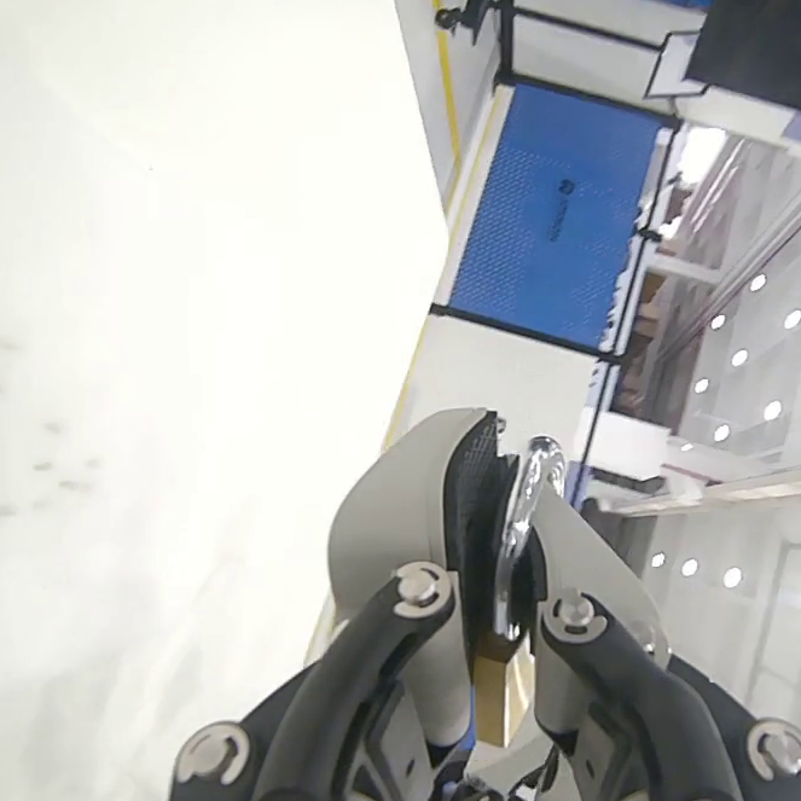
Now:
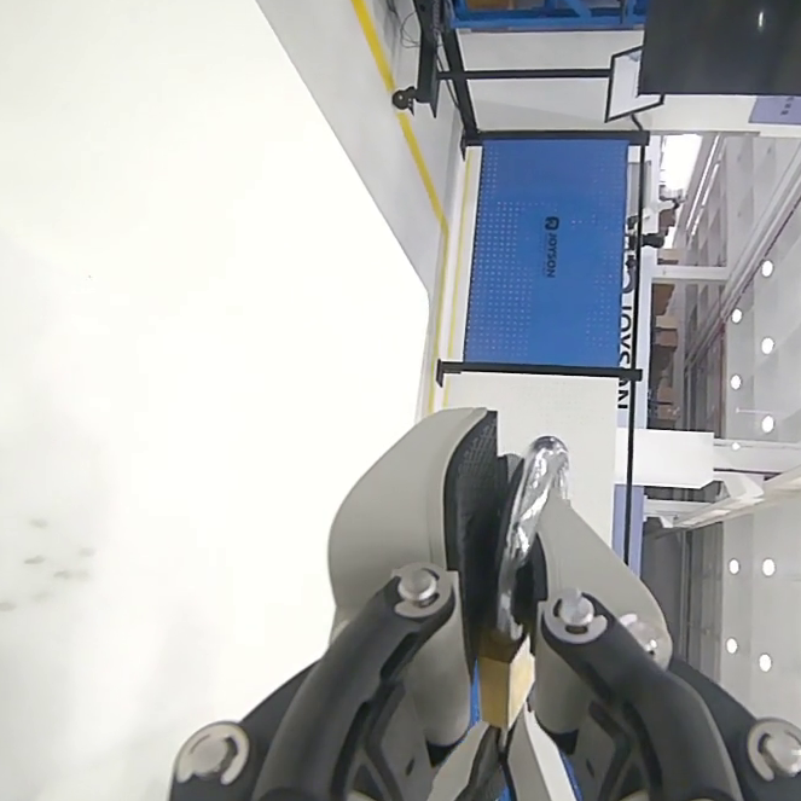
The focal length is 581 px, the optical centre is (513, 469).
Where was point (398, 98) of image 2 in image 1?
[441, 16]
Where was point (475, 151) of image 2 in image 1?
[506, 92]
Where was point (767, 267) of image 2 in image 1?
[759, 281]
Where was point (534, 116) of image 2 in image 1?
[573, 72]
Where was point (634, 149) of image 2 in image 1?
[664, 132]
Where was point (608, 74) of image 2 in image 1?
[659, 50]
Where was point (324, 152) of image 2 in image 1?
[397, 76]
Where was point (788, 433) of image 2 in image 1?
[738, 445]
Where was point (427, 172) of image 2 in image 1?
[453, 100]
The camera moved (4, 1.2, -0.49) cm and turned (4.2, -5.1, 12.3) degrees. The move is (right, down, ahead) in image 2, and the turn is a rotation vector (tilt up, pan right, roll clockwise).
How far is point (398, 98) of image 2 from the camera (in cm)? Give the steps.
Match in image 1: (441, 16)
Lens distortion: too large to triangulate
Depth: about 227.7 cm
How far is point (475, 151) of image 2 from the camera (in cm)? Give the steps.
Match in image 1: (506, 92)
Lens distortion: too large to triangulate
Depth: about 347.6 cm
